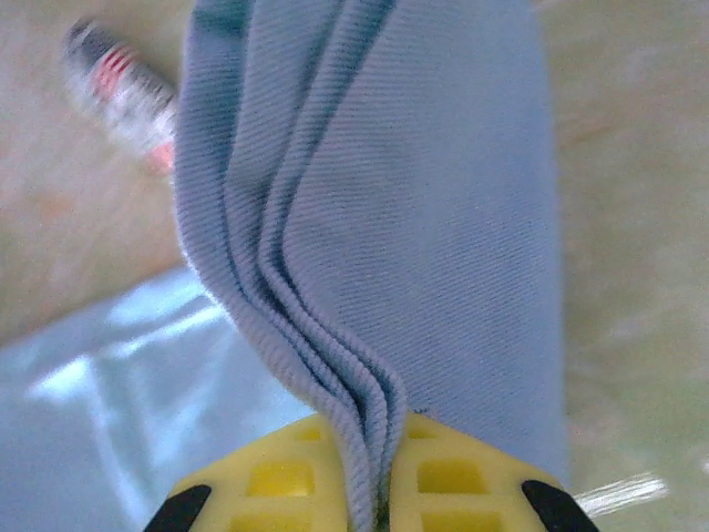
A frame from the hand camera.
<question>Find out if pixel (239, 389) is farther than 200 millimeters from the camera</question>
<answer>yes</answer>
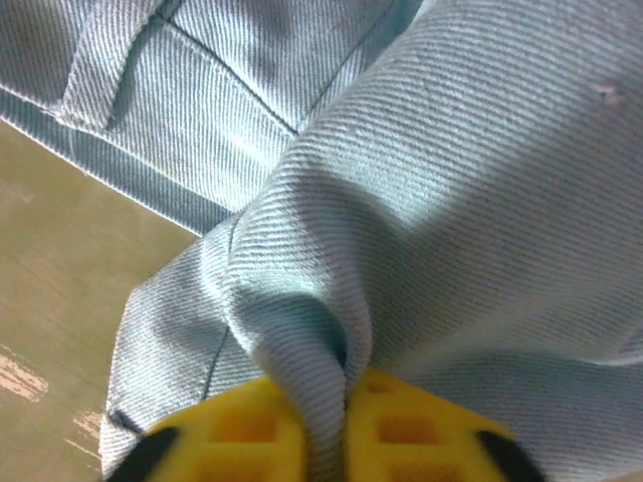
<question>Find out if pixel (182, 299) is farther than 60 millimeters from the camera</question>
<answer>yes</answer>
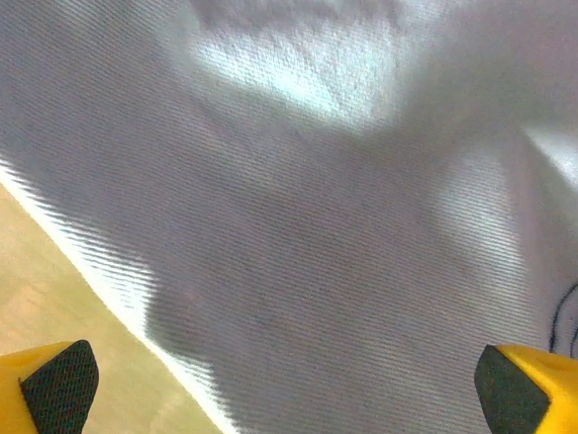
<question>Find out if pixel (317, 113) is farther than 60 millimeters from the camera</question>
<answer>yes</answer>
